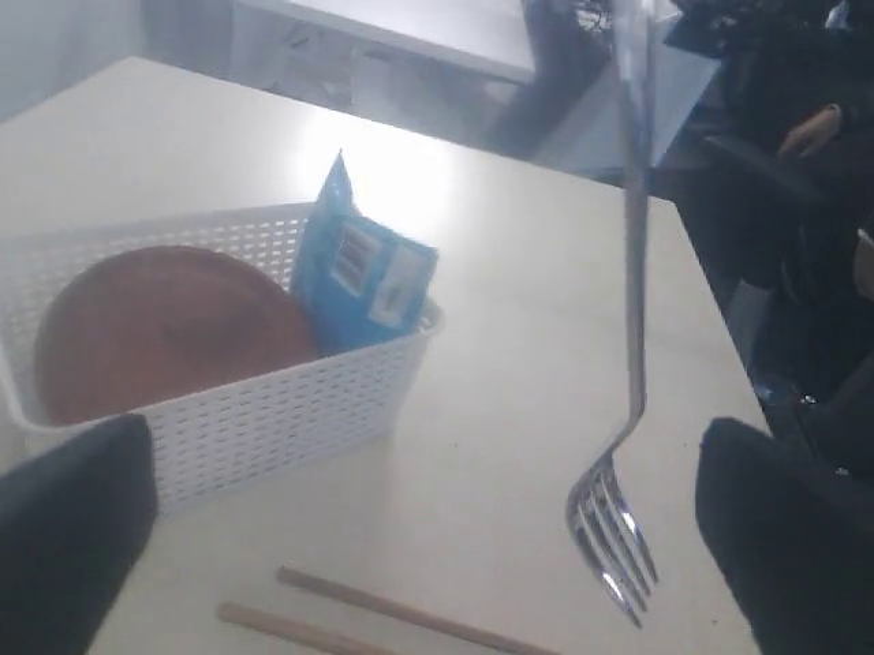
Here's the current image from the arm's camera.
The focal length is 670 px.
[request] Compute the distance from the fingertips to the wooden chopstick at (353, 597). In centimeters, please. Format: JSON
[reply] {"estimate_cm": 25.2}
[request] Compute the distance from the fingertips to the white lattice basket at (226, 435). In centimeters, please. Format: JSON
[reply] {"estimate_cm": 24.2}
